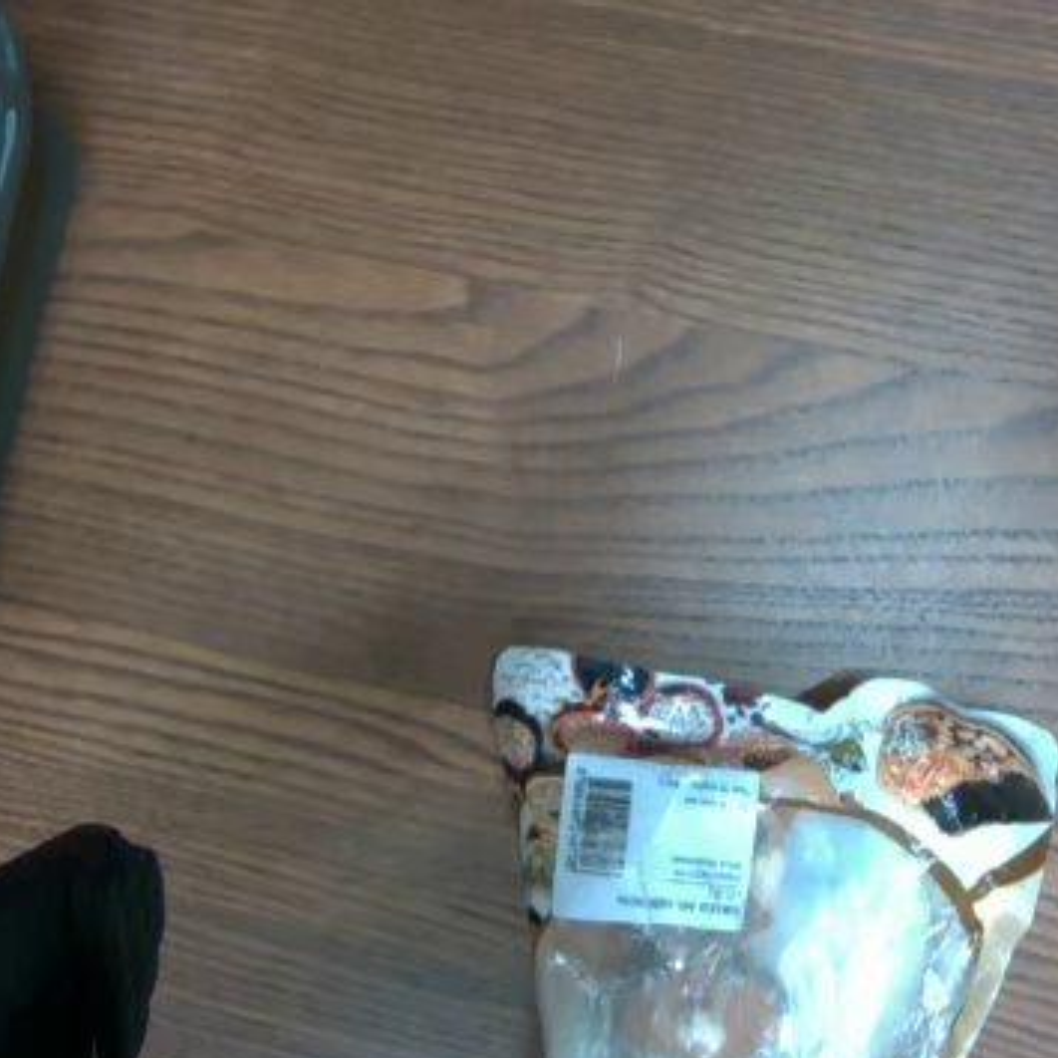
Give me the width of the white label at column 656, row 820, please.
49 mm.
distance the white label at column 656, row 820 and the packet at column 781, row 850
34 mm.
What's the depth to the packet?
248 mm.
